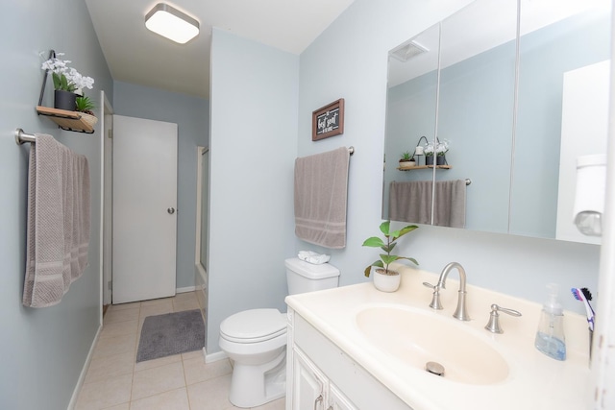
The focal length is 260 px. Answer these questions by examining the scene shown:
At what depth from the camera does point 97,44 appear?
2.02 meters

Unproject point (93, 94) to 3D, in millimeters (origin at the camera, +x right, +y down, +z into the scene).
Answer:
(-1609, -832, 1953)

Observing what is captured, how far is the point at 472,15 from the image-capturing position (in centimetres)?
95

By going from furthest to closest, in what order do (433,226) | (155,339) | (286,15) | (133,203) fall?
(133,203) → (155,339) → (286,15) → (433,226)

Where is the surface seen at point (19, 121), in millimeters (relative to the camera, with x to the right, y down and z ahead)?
(-964, -280, 869)

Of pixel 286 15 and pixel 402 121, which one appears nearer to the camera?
pixel 402 121

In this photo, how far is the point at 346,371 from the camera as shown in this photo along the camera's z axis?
744 mm

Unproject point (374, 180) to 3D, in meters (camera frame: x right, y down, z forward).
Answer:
(0.35, -0.13, 1.38)

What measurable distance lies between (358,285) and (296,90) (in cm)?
162

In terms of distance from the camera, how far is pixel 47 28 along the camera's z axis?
1090 mm

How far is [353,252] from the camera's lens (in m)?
1.53

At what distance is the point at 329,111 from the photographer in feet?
5.54

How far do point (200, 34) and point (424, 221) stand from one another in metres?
2.00

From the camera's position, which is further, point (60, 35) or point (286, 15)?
point (286, 15)

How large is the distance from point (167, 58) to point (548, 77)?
2642mm

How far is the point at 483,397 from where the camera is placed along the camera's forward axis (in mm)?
532

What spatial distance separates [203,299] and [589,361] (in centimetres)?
274

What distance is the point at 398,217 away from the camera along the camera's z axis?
1.21 meters

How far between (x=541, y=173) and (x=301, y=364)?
103 centimetres

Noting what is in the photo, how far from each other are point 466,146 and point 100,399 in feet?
7.57

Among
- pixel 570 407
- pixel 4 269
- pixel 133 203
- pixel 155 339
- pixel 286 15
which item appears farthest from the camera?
pixel 133 203

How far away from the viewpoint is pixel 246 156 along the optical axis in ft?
6.34

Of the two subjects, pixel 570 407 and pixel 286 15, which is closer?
pixel 570 407
